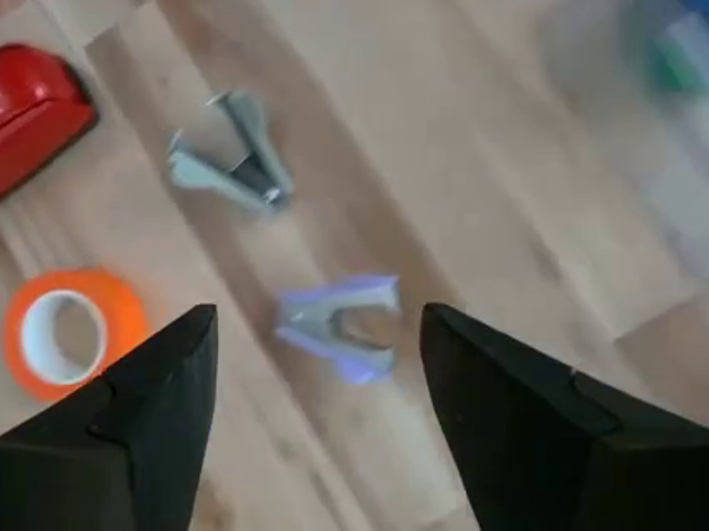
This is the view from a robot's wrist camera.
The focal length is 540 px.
Q1. Is the purple staple remover near column 308, row 317 beyond where the jaws end up after a 240 mm advance along their pointing direction?
A1. no

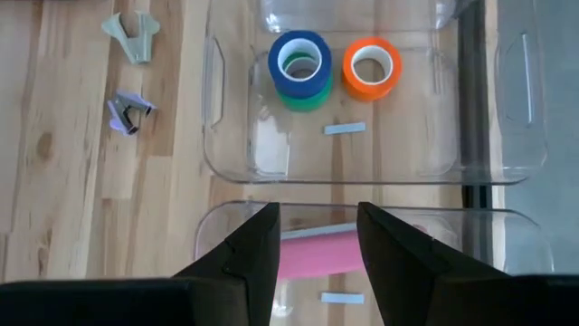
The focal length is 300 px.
Q2. Is the pink stapler near column 311, row 255 beyond where the jaws end up after a 200 mm advance along their pointing direction?
A2. no

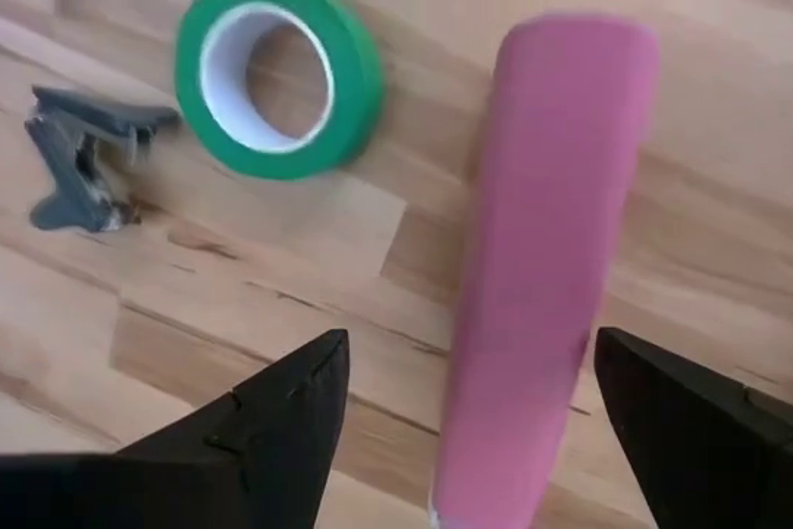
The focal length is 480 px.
Q3. Is the grey staple remover near column 81, row 153 beyond where the jaws end up after a 59 mm advance along their pointing direction?
A3. yes

